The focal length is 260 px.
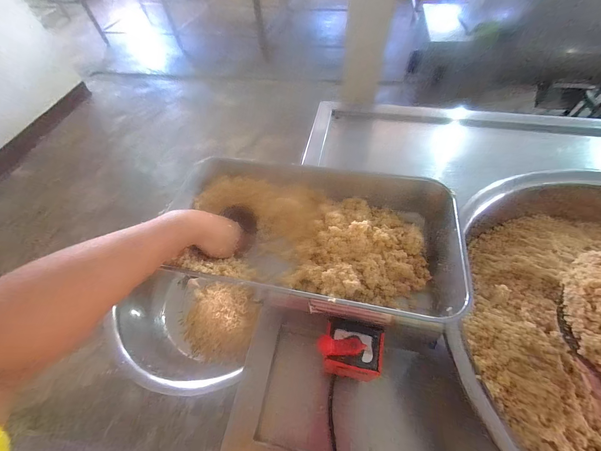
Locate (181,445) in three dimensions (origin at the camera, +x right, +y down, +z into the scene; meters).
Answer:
(-0.486, 0.894, 1.048)

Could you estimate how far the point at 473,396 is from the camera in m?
0.310

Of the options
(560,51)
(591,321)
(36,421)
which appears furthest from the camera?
(560,51)

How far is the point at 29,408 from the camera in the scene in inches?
44.01

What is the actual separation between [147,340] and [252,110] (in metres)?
1.962

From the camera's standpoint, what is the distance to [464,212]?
18.85 inches

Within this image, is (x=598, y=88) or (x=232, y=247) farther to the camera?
(x=598, y=88)

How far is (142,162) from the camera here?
2064 mm

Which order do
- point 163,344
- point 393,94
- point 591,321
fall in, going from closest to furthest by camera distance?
1. point 591,321
2. point 163,344
3. point 393,94

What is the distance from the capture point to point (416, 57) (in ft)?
6.007

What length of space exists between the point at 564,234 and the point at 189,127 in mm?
2295

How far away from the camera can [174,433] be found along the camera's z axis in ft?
3.539

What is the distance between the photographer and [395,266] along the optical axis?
32.9 centimetres

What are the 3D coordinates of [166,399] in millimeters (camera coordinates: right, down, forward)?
(-588, 765, 1133)

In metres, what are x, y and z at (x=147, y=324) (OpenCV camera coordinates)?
(-0.479, 0.310, 0.806)

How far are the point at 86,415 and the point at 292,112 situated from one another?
235.0cm

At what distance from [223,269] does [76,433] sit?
1411 mm

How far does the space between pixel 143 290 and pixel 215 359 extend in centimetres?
31.5

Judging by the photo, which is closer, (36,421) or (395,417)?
(395,417)

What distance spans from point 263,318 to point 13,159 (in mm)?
2621

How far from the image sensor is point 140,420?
3.661ft

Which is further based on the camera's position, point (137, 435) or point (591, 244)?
point (137, 435)

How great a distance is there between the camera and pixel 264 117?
87.51 inches
